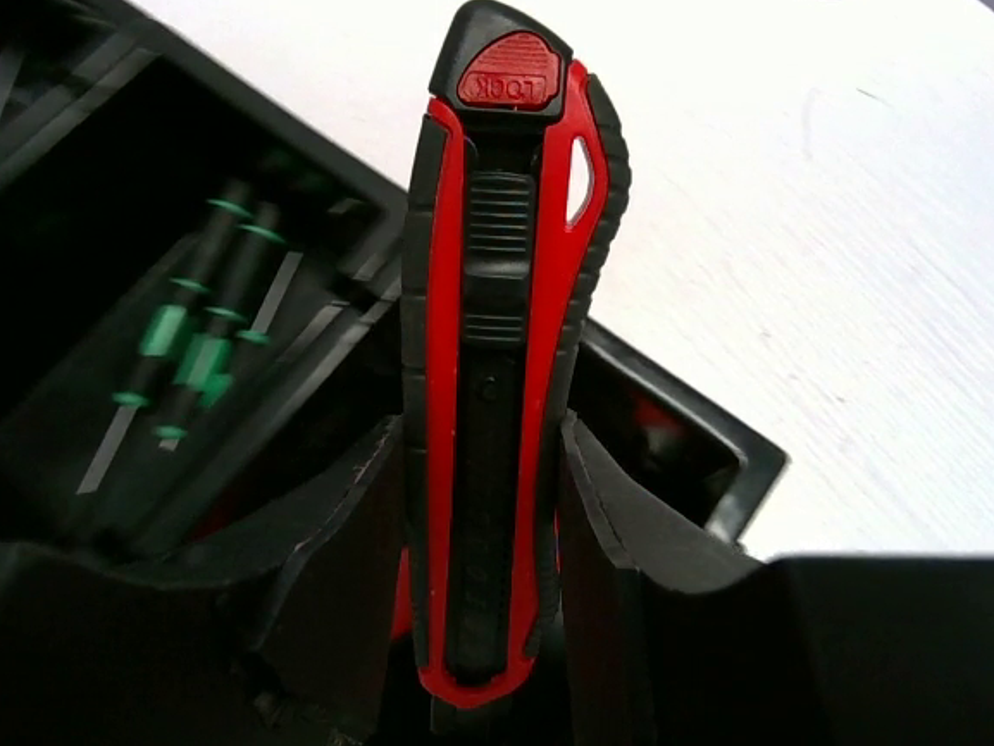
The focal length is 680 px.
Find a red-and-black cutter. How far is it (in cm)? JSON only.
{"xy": [505, 254], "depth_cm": 11.9}
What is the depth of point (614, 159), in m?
0.12
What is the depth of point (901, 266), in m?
0.27
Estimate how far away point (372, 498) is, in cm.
10.4
